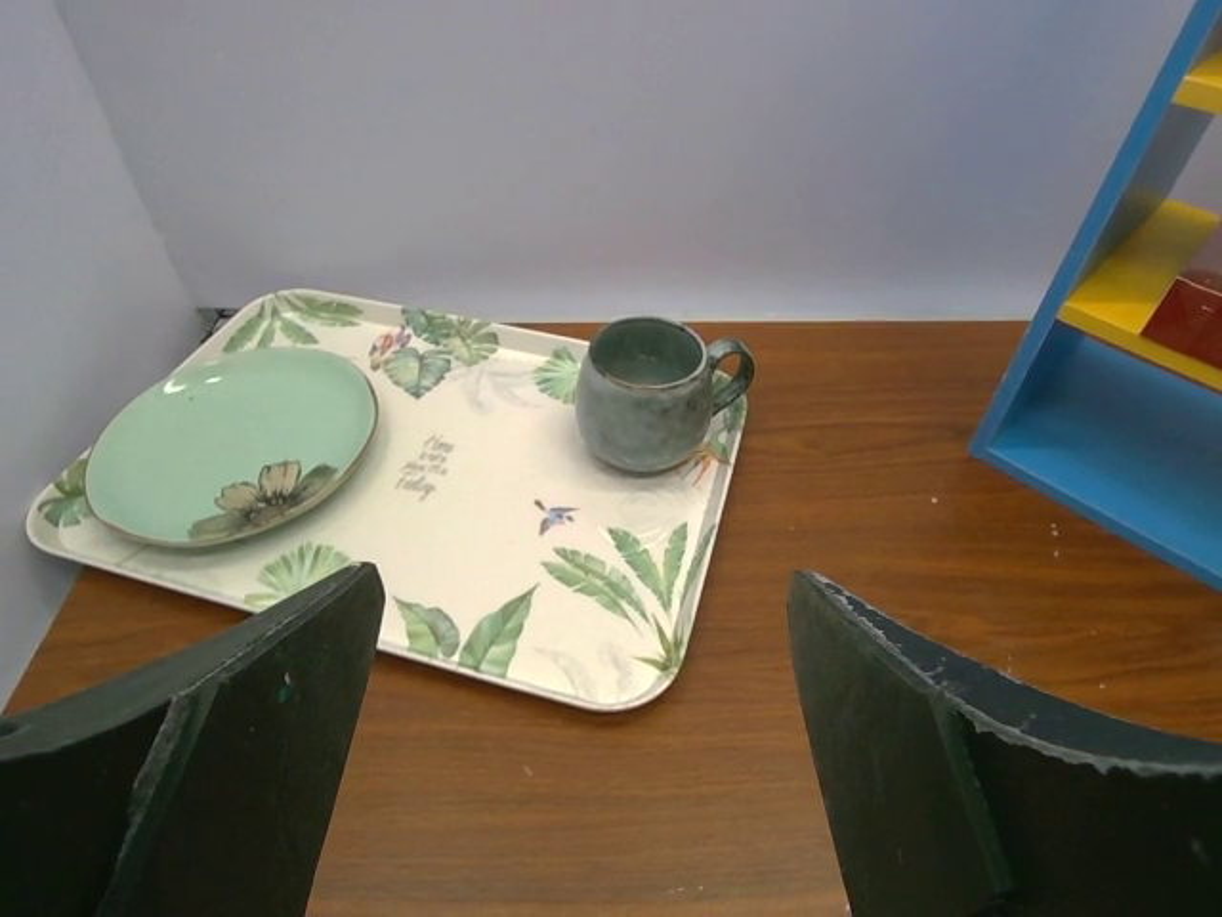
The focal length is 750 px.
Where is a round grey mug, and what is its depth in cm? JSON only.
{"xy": [646, 402], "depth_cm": 47.6}
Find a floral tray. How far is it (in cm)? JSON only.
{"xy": [545, 572], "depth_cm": 47.9}
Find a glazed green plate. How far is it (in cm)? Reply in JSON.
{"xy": [249, 438], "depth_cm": 54.3}
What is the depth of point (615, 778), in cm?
39.6
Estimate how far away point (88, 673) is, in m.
0.430
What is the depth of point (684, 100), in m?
0.574
